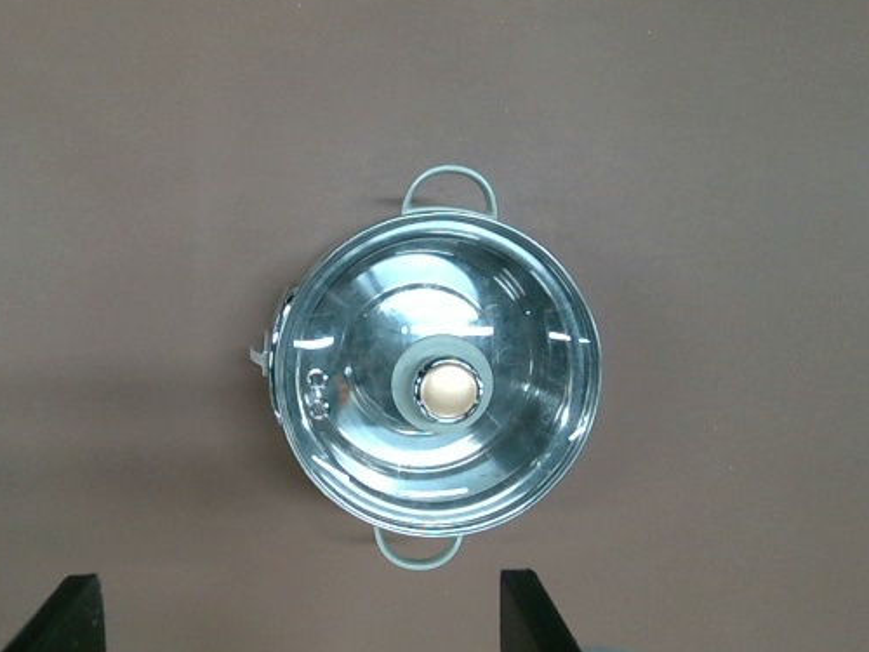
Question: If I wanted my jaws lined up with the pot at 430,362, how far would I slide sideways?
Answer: right by 0.074 m

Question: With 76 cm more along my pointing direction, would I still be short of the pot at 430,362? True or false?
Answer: false

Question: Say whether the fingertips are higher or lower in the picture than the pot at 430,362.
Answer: lower

